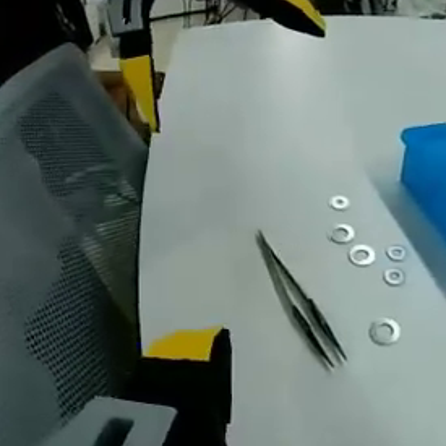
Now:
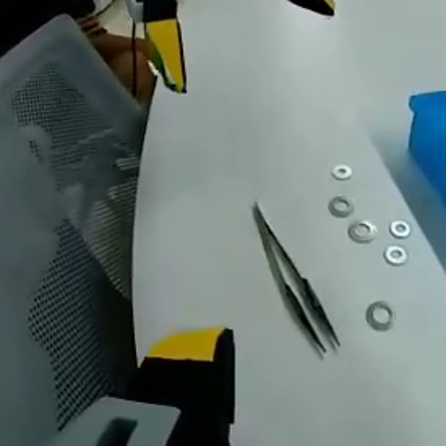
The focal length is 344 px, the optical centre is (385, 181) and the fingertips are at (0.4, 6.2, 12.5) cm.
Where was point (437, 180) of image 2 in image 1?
[429, 207]
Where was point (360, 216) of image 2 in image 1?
[359, 242]
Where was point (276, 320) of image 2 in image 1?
[284, 338]
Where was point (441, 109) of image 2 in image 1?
[431, 142]
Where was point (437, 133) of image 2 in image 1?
[427, 164]
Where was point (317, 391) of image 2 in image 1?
[322, 404]
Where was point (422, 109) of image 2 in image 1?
[413, 142]
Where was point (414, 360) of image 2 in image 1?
[415, 374]
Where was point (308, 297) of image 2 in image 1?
[315, 317]
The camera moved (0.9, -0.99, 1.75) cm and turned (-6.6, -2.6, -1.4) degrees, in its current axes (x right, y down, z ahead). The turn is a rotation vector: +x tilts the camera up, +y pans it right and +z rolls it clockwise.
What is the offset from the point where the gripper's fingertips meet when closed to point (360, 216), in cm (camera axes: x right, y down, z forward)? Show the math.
Match in image 1: (359, 242)
Lens distortion: small
Corrected for the turn = (359, 242) rotated by (6.6, 2.6, 1.4) degrees = (374, 201)
Disparity in y = 201 - 216 = -15 px
Pixels from centre = 201 - 181 = 20 px
Depth = (focal length * move down - pixels from centre * move ahead) / disparity = (344 * (-0.99) - 20 * 1.75) / (-15) = (-340.56 - 35) / (-15) = -375.56 / (-15) = 25.0 cm
Right of the camera = (x - centre x) * depth / focal length = (360 - 385) * 25.0 / 344 = -1.8 cm
Down from the camera = (y - centre y) * depth / focal length = (216 - 181) * 25.0 / 344 = 2.5 cm
Offset = (right, down, depth) - fingertips = (-1.8, 2.5, 25.0) - (0.4, 6.2, 12.5) = (-2.2, -3.7, 12.5) cm
If I closed now, would that point be between the fingertips? no
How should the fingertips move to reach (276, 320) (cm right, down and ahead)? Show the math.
Match in image 1: (284, 338)
Lens distortion: too large to triangulate
Estimated depth ~ 19.1 cm
Right of the camera ~ -6.7 cm
Down from the camera ~ 8.5 cm
Offset = (right, down, depth) - fingertips = (-6.7, 8.5, 19.1) - (0.4, 6.2, 12.5) = (-7.1, 2.3, 6.6) cm
If I closed now, would that point be between the fingertips? no
